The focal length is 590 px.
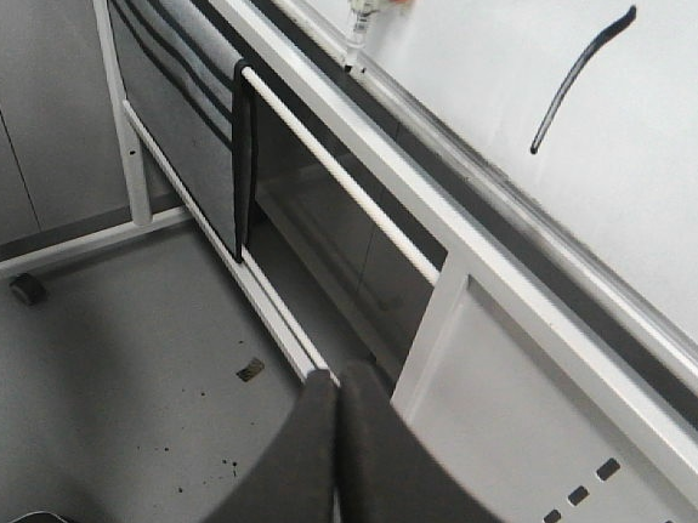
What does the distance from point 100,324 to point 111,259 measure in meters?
0.170

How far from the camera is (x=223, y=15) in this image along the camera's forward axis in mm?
539

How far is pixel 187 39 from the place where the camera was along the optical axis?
24.79 inches

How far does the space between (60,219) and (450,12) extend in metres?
1.066

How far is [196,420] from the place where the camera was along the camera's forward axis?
109.8cm

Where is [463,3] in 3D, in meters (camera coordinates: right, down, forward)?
(0.058, -0.131, 0.302)

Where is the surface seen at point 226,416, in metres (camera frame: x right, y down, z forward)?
(-0.228, 0.288, 1.110)

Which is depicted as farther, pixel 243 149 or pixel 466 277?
pixel 243 149

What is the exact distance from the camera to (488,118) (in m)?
0.316

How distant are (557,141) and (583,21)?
2.15 inches

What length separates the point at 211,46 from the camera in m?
0.593

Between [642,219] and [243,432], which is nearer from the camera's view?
[642,219]

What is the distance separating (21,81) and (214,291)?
0.547 m

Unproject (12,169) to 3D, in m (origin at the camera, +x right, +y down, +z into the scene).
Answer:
(-0.584, -0.160, 1.032)

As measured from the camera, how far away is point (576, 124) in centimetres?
27.2

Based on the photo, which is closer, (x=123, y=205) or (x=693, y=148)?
(x=693, y=148)

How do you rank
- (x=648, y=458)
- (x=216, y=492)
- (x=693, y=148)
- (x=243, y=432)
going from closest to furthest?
(x=693, y=148) → (x=648, y=458) → (x=216, y=492) → (x=243, y=432)

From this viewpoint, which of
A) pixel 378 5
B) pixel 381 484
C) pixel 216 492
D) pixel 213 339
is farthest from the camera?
pixel 213 339

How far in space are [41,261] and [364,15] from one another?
1089mm

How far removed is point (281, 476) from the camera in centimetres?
7.6

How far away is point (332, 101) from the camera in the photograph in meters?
0.440

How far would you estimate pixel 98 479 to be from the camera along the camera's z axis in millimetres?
1003

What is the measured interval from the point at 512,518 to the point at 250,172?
0.425 m
